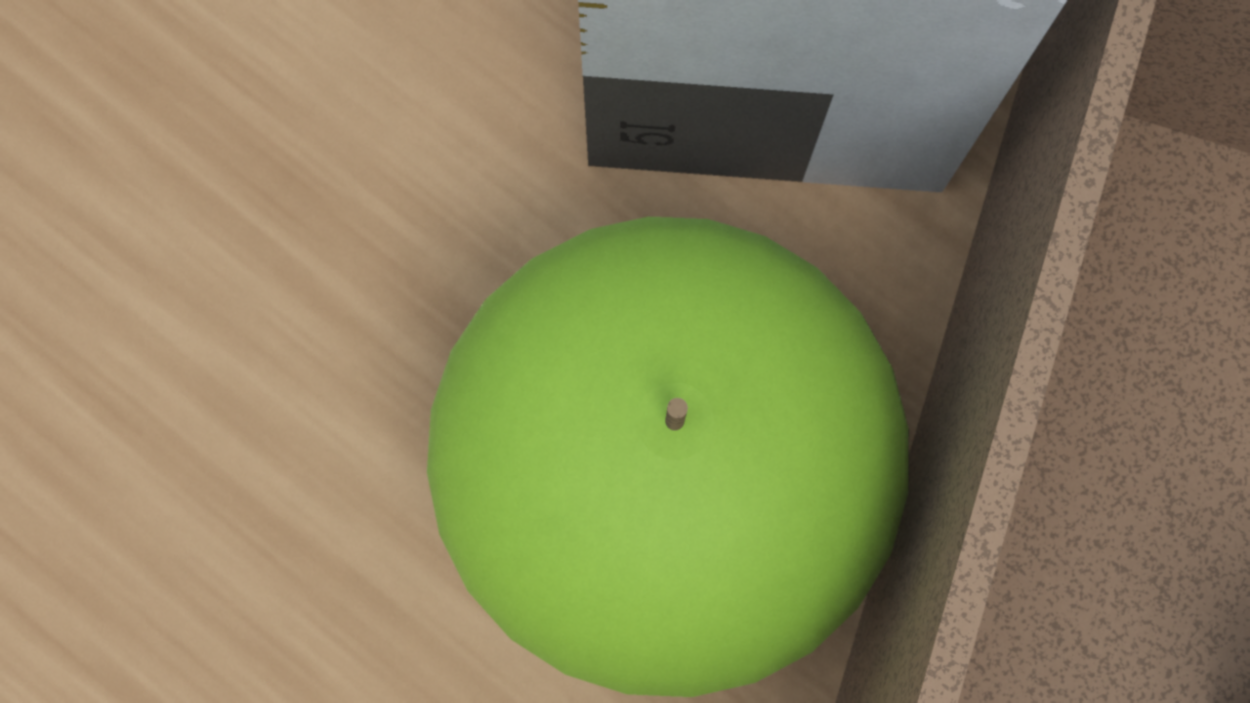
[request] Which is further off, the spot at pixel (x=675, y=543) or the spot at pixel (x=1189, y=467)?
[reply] The spot at pixel (x=1189, y=467).
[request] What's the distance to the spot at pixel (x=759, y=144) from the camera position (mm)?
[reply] 269 millimetres.
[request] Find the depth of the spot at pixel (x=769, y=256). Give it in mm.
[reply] 231 millimetres.
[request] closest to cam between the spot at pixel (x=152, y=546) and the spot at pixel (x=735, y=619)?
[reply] The spot at pixel (x=735, y=619).
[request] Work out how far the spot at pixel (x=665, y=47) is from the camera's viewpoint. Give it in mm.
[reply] 232 millimetres.
